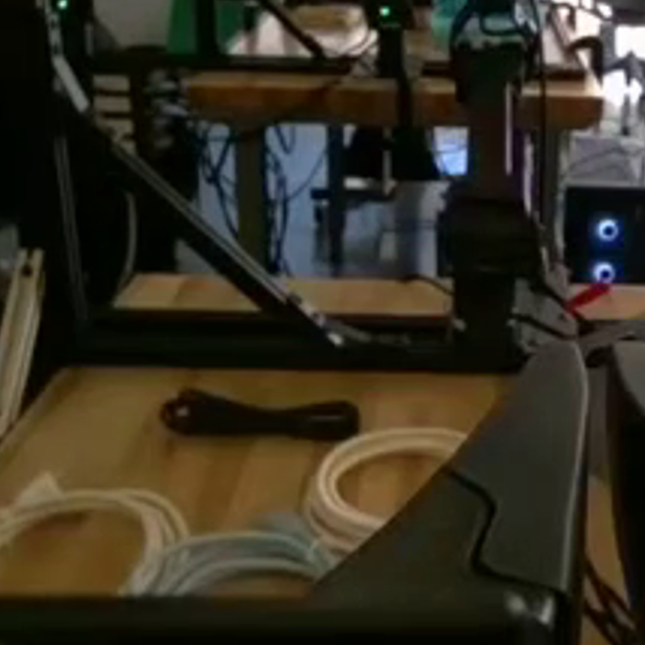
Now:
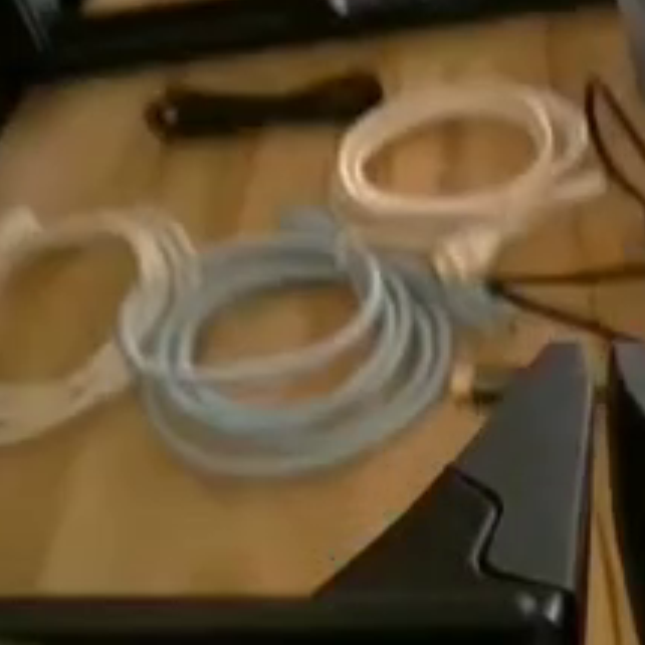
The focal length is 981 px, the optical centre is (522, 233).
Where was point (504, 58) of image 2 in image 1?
[461, 409]
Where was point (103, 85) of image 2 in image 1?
[129, 376]
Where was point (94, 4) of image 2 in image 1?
[128, 301]
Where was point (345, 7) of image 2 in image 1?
[340, 343]
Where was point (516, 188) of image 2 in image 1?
hidden
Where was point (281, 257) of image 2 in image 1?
[258, 551]
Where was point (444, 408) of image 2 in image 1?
out of view
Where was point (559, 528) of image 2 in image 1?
on the gripper
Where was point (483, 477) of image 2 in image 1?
on the gripper
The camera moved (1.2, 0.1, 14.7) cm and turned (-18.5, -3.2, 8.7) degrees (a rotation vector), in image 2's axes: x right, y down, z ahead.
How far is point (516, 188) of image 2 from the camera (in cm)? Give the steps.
In image 1: hidden, so can't triangulate
Estimated depth ≈ 53.2 cm
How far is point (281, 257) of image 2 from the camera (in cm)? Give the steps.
In image 1: (258, 551)
Lens distortion: small
Without the rotation = (258, 551) rotated by (18.5, 3.2, -8.7) degrees = (353, 252)
Parallax in x = 353 − 281 = 72 px
Pixels from centre = 353 − 522 = -169 px
Depth = (focal length × move right − pixels from centre × move ahead) / parallax = (981 × 1.2 − (-169) × 14.7) / 72 = (1177.2 − (-2484.3)) / 72 = 3661.5 / 72 = 50.9 cm
